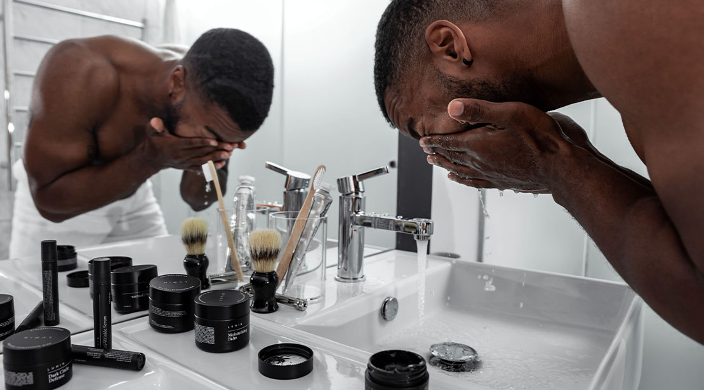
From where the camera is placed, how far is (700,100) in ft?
1.28

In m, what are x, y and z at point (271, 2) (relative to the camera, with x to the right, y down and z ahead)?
(-0.21, -0.50, 1.26)

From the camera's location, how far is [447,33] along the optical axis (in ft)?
2.17

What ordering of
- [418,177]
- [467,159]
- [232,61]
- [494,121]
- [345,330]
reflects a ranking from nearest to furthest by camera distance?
[494,121]
[467,159]
[345,330]
[232,61]
[418,177]

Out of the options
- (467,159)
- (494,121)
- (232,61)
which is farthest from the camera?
(232,61)

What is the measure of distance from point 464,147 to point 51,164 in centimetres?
73

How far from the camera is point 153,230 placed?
103 centimetres

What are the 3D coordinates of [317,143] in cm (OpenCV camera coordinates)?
(-10, -14, 132)

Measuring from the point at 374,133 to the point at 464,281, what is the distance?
471 mm

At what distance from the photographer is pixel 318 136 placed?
1.32m

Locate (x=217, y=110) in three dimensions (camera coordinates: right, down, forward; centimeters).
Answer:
(-28, -18, 102)

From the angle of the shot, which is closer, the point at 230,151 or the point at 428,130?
the point at 428,130

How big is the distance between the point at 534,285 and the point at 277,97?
2.54ft

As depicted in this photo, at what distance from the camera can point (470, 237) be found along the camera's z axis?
4.29 ft

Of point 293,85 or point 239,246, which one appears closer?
point 239,246

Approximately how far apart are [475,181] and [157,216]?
0.66m

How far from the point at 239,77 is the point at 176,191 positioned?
28cm

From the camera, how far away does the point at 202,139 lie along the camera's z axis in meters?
1.02

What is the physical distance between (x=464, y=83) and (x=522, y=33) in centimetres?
10

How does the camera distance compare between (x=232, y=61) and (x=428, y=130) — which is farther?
(x=232, y=61)

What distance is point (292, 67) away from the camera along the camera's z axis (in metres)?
1.26

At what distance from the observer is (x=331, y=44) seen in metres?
1.32

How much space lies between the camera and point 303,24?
131 centimetres
